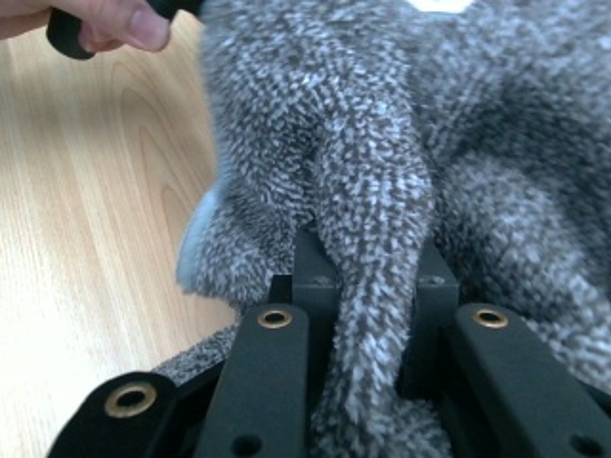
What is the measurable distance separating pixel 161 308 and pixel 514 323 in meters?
0.180

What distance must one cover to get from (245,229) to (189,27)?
24.9 centimetres

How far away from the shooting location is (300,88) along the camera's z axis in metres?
0.098

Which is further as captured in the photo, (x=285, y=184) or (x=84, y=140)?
(x=84, y=140)

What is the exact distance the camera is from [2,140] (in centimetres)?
27.0

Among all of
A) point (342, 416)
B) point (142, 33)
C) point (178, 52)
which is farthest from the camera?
point (178, 52)

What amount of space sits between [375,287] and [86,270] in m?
0.196

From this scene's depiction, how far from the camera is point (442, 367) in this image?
0.246 feet

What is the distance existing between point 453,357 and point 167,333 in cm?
16.7

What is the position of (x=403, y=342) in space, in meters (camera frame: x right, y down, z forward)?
(0.018, 0.020, 0.074)

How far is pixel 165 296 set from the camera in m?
0.214

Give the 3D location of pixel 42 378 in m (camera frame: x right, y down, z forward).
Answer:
(-0.124, 0.071, 0.200)

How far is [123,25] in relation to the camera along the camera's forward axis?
175mm

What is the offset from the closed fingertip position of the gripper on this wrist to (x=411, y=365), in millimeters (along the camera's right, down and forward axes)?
(6, 17, -35)

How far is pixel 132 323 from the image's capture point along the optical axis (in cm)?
20.9

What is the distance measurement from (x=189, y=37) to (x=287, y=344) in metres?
0.294

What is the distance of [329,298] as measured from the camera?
80mm

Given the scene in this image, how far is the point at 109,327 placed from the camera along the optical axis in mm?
209

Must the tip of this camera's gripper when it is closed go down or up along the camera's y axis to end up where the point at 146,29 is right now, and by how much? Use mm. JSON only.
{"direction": "up", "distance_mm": 92}

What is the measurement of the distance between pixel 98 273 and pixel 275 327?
0.603 feet

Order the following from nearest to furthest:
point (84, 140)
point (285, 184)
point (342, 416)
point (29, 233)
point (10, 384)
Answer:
1. point (342, 416)
2. point (285, 184)
3. point (10, 384)
4. point (29, 233)
5. point (84, 140)

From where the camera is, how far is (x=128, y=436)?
0.173 feet

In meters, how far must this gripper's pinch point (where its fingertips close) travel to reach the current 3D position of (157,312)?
0.136

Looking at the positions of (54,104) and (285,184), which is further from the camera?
(54,104)

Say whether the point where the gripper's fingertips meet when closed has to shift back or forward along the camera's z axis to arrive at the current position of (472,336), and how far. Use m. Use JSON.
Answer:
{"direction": "back", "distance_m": 0.045}

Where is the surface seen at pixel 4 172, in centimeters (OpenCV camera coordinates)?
(-18.2, -3.4, 25.7)

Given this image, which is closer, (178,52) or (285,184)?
(285,184)
